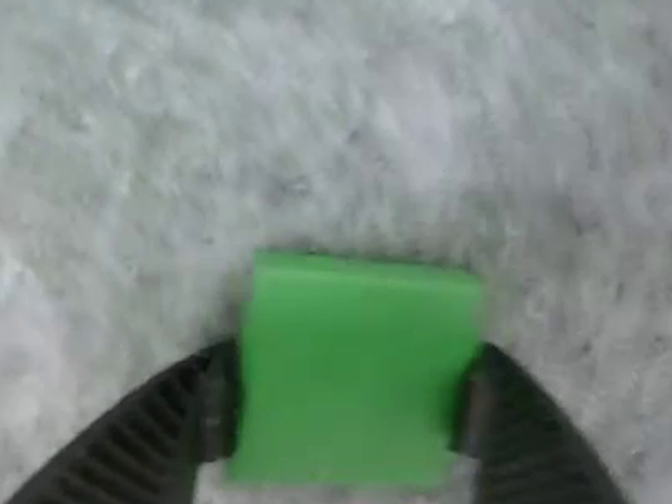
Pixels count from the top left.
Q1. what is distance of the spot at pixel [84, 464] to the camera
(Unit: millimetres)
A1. 93 mm, roughly.

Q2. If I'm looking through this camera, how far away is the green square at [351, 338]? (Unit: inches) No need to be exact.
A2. Roughly 4 in.

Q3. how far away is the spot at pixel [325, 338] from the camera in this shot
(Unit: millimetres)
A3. 106 mm, roughly.

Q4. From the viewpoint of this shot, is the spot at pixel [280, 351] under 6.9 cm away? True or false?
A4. false

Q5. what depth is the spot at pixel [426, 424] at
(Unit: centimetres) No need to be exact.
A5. I'd say 11 cm.

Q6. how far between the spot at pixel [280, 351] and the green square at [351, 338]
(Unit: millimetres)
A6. That's roughly 10 mm.

